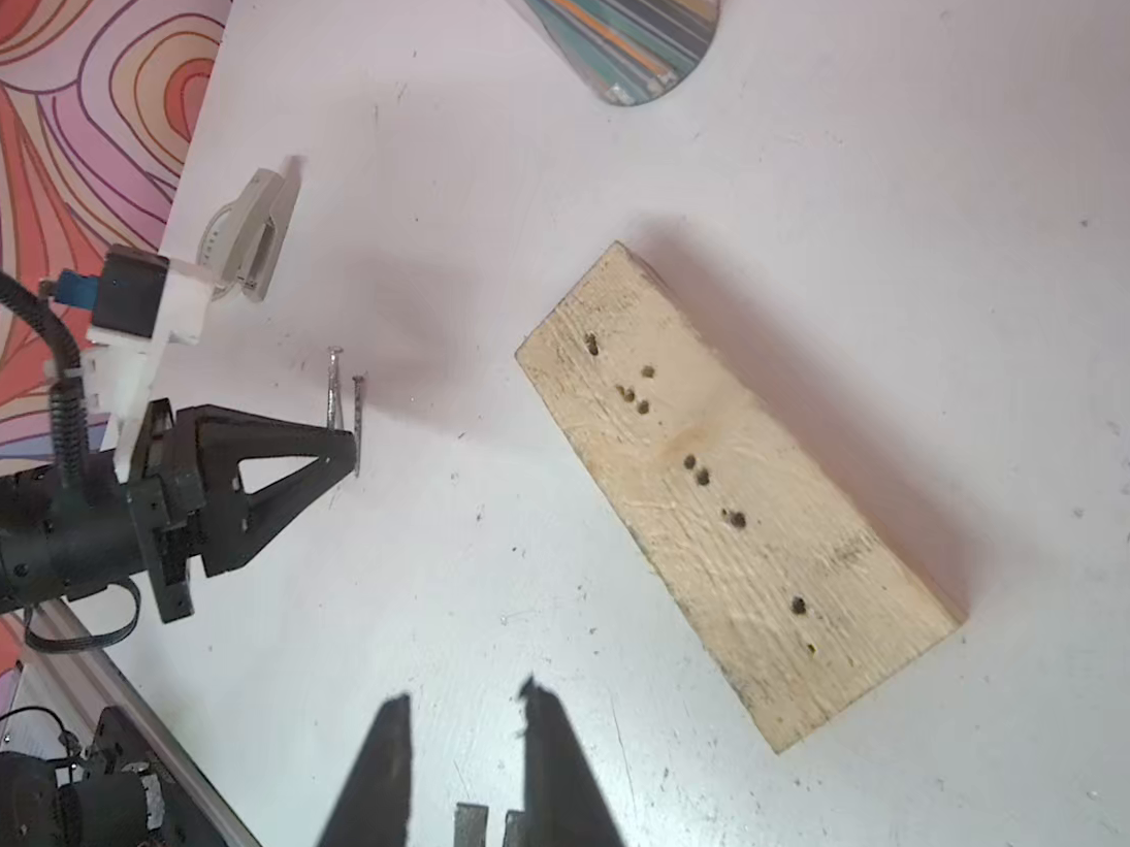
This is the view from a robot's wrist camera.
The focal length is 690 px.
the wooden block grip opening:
78 millimetres.
